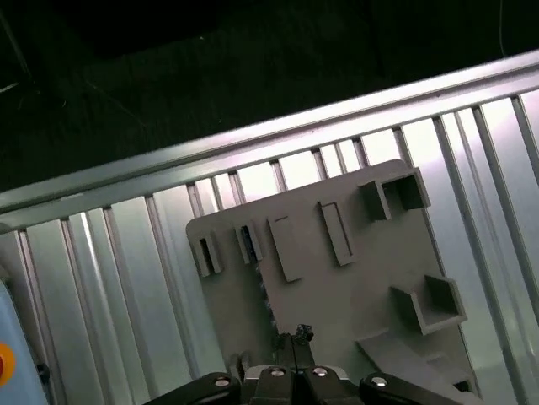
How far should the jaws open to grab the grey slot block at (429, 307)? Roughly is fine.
About 5cm, judging by the image.

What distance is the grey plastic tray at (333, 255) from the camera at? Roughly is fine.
The depth is 30cm.

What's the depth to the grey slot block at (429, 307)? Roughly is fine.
The grey slot block at (429, 307) sits about 29cm away.

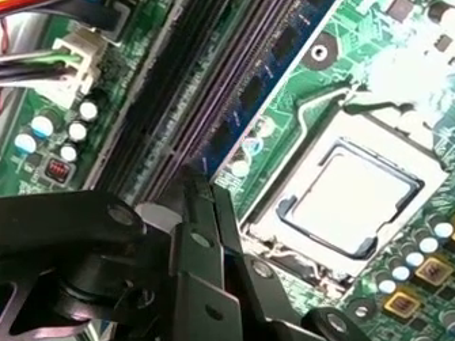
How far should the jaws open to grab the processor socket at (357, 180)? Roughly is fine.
About 6cm, judging by the image.

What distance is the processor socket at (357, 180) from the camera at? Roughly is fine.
The depth is 19cm.

